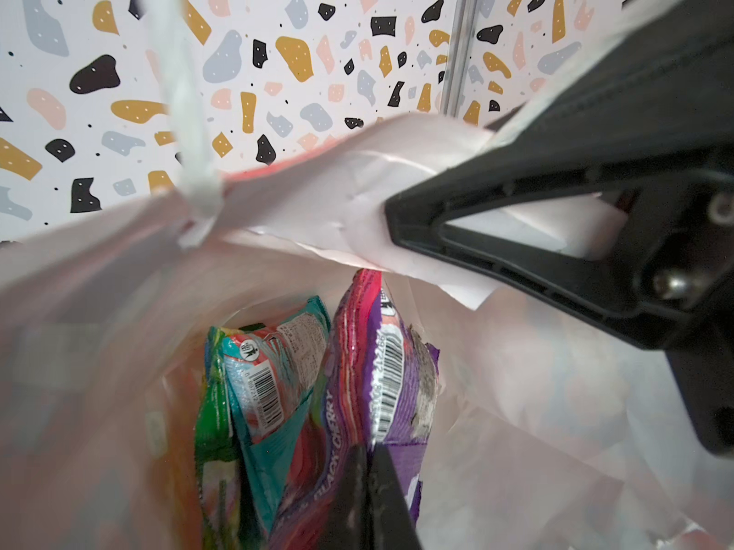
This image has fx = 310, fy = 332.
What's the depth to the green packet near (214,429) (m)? I'd say 0.168 m.
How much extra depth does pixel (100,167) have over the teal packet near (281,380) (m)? 0.186 m behind.
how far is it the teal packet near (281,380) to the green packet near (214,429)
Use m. Approximately 0.042 m.
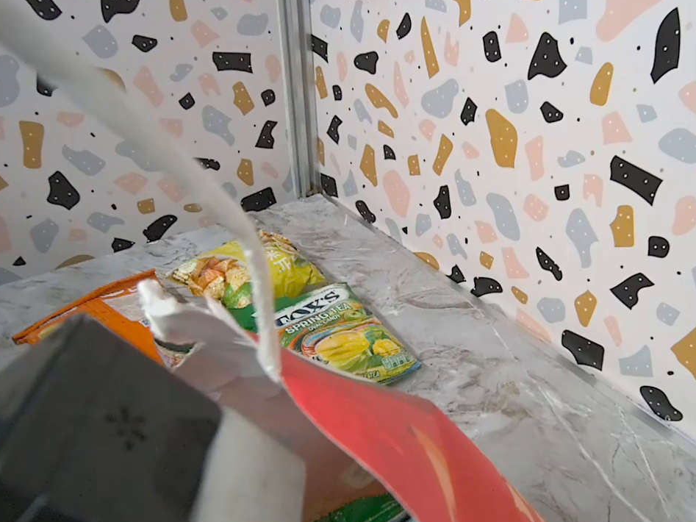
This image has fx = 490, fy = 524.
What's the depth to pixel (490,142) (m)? I'd say 0.554 m.
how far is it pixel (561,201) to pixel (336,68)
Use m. Approximately 0.385 m.
